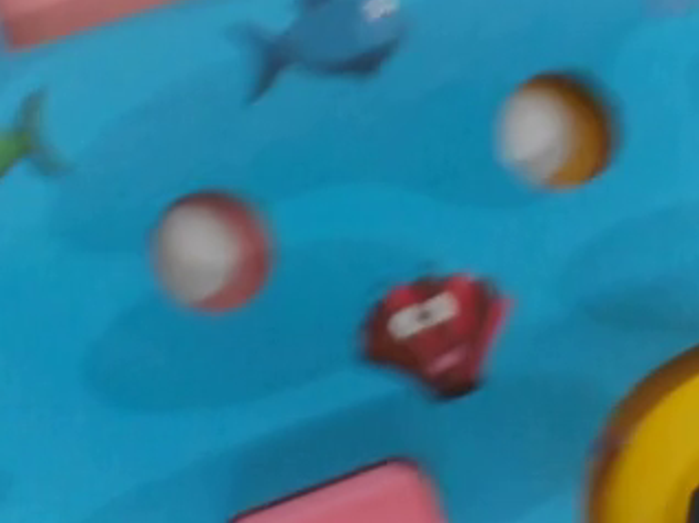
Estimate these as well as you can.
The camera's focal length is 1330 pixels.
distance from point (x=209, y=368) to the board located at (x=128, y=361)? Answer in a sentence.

A string stretched from point (x=209, y=368) to the board located at (x=128, y=361) would measure 8 millimetres.

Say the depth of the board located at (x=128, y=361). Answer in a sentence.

In this image, the depth of the board located at (x=128, y=361) is roughly 134 millimetres.

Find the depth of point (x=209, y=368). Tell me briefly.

The picture puts point (x=209, y=368) at a depth of 135 millimetres.

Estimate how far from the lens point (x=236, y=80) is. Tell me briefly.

Measured from the camera, point (x=236, y=80) is 136 millimetres away.

